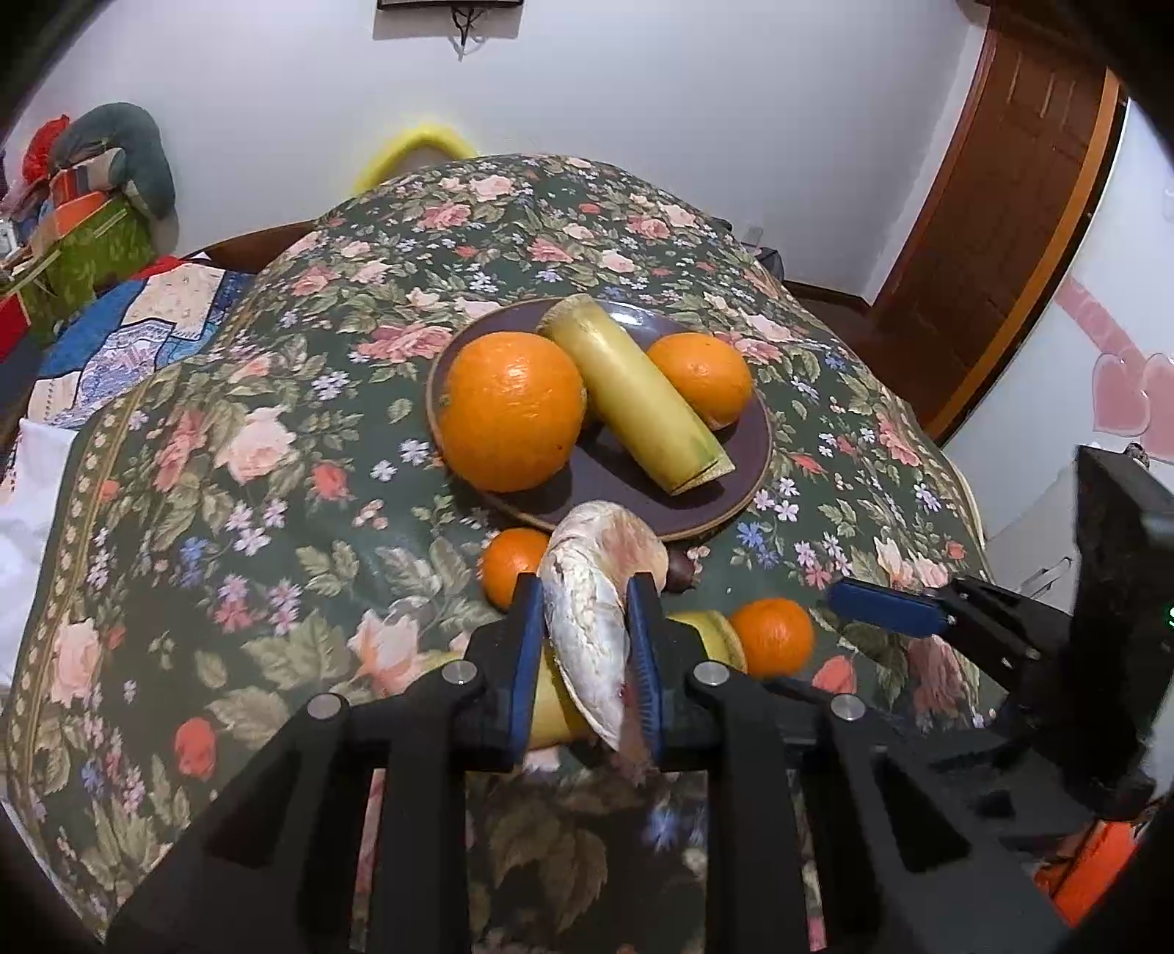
Measured end to end, the yellow-green cut stalk located at (635, 393) is approximately 0.109 meters.
The yellow-green cut stalk located at (635, 393) measures 0.035 meters across.
Going straight from the floral tablecloth located at (221, 456) to the pale pinkish pomelo segment located at (595, 610) covers 0.195 meters.
The camera is separated from the pale pinkish pomelo segment located at (595, 610) by 0.107 meters.
